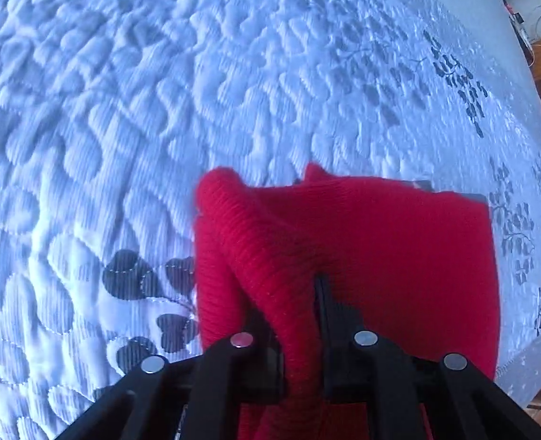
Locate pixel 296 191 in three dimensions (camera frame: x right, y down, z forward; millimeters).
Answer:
(14, -15, 156)

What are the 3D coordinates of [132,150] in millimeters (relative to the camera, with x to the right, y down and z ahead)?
(-66, -32, 125)

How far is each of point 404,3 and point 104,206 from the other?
457mm

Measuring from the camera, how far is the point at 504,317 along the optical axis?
0.289 m

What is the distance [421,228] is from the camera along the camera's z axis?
19.2 cm

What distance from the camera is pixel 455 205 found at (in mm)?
214

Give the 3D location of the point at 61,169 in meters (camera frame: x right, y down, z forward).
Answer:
(-0.095, -0.021, 0.105)

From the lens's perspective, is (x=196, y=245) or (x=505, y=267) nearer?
(x=196, y=245)

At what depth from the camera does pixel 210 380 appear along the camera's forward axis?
6.4 centimetres

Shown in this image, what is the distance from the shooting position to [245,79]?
0.543 ft

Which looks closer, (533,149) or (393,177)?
(393,177)

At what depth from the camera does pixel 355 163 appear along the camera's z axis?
198mm

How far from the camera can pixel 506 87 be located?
0.457 meters

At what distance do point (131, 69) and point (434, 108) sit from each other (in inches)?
12.59

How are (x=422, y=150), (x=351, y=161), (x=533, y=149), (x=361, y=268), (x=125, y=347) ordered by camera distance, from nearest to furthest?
(x=125, y=347), (x=361, y=268), (x=351, y=161), (x=422, y=150), (x=533, y=149)

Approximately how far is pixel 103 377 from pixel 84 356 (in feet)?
0.041

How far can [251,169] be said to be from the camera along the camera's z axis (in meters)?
0.159

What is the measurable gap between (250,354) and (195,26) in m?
0.183

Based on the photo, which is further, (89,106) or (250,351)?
(89,106)

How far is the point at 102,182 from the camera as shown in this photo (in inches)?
4.53

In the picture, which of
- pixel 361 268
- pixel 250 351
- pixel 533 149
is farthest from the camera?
pixel 533 149

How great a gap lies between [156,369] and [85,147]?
0.101 meters

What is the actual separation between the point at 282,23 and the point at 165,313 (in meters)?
0.213
